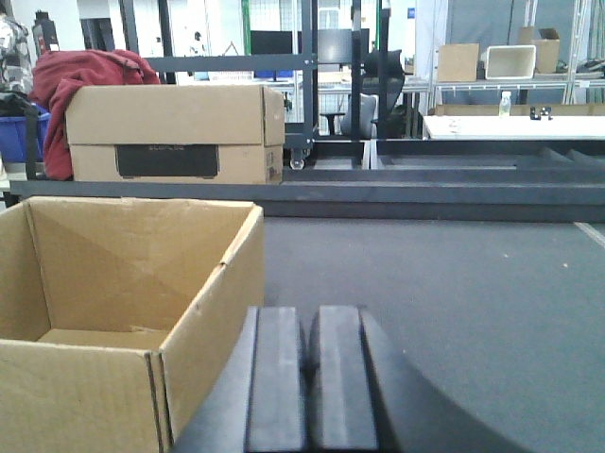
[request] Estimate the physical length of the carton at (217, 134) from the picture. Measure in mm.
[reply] approximately 514 millimeters
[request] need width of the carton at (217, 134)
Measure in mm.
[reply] approximately 224 millimeters
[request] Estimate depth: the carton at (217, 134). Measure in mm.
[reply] approximately 1090 millimeters
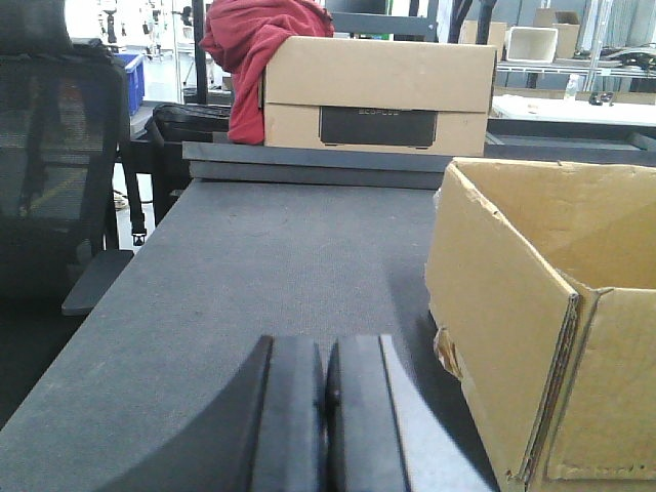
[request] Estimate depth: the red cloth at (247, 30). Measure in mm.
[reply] approximately 1007 millimeters
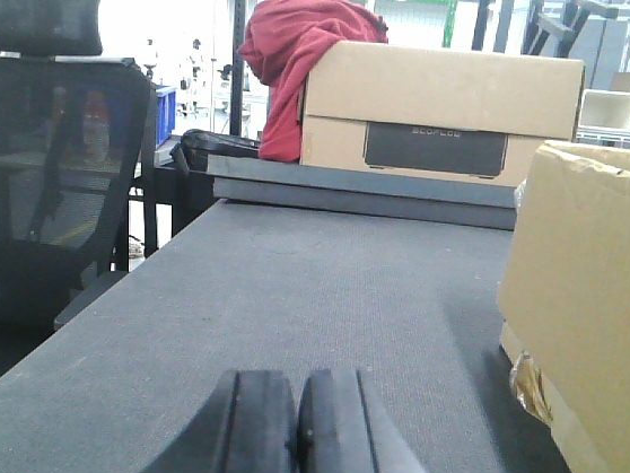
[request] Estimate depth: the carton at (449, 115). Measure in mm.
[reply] approximately 964 millimeters
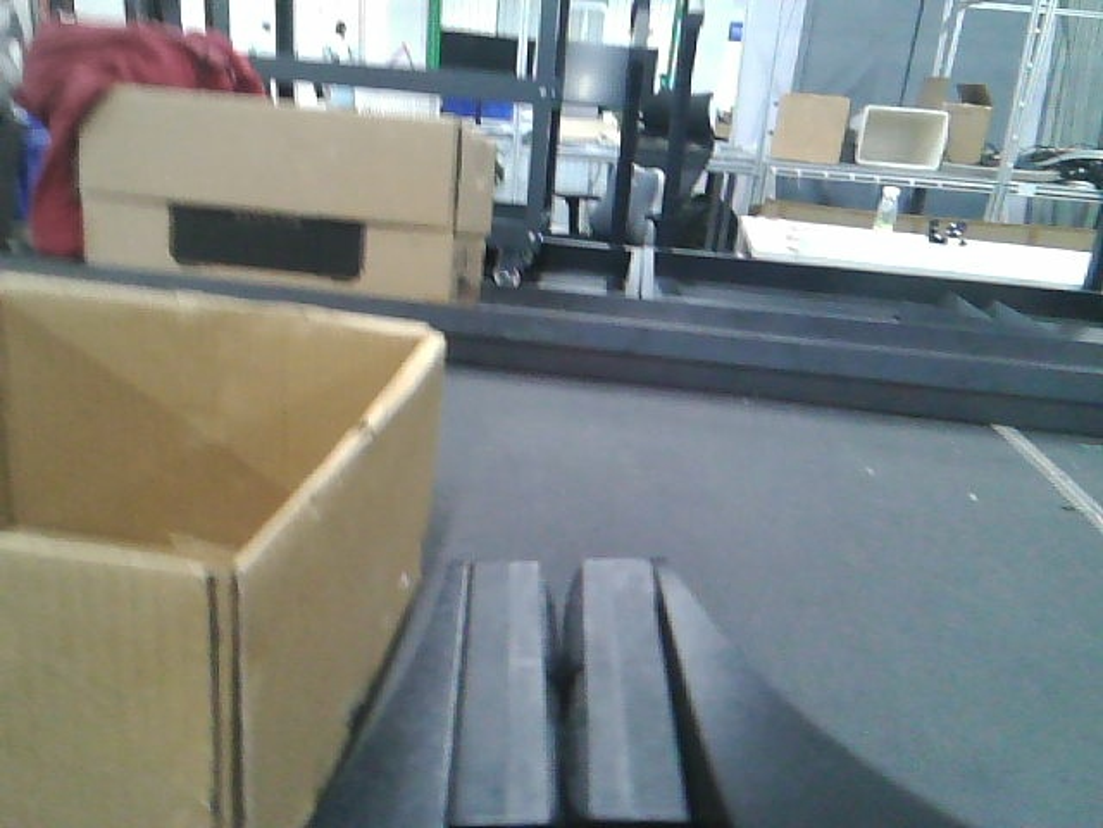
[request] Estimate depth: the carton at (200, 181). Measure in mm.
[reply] approximately 1064 millimeters
